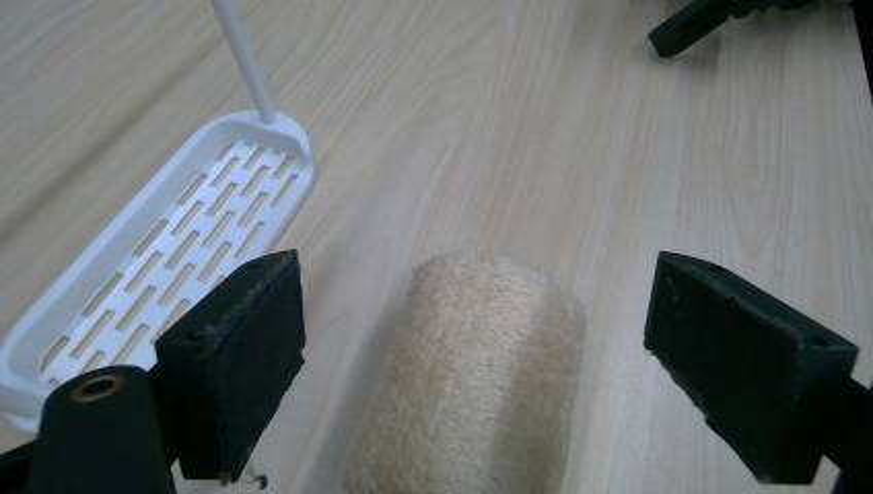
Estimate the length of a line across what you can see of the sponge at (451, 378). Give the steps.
True size: about 5.9 cm
Edges: (380, 369), (572, 395)
Size in the image = sqrt((572 - 380)^2 + (395 - 369)^2) = 194 px
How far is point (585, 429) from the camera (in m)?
0.172
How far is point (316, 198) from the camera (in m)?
0.228
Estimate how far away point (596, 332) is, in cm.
19.2
